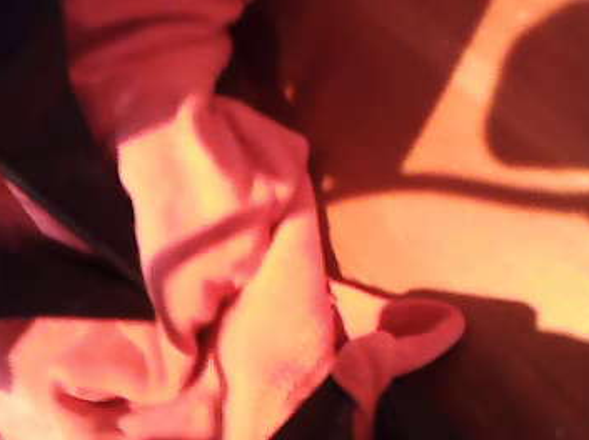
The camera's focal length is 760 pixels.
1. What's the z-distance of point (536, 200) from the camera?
Approx. 5.1 inches.
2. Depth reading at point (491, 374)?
Approx. 5.3 inches.
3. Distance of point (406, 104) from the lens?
Approx. 5.8 inches.
